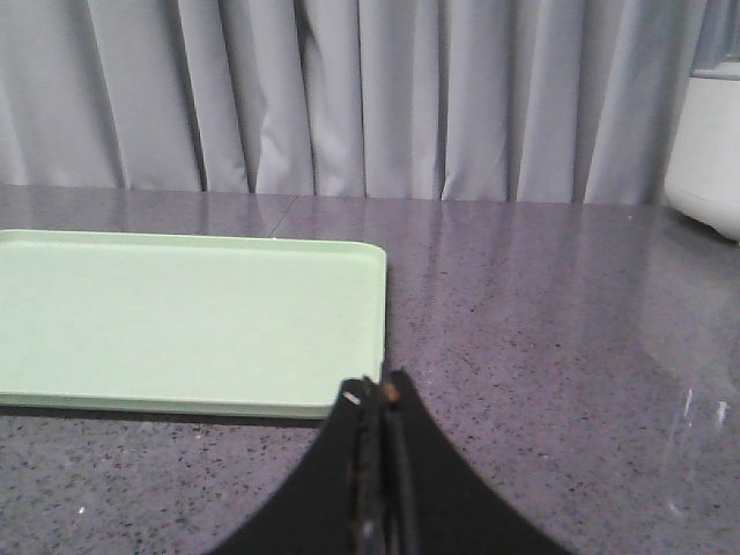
the spot at (414, 93) camera range ... 69.9 centimeters
measured depth of the spot at (467, 20) ... 65.8 centimeters
the spot at (251, 354) camera depth ... 34.7 centimeters
real distance the spot at (398, 349) to the spot at (467, 20) ... 45.8 centimeters
the spot at (165, 266) depth ... 48.6 centimeters
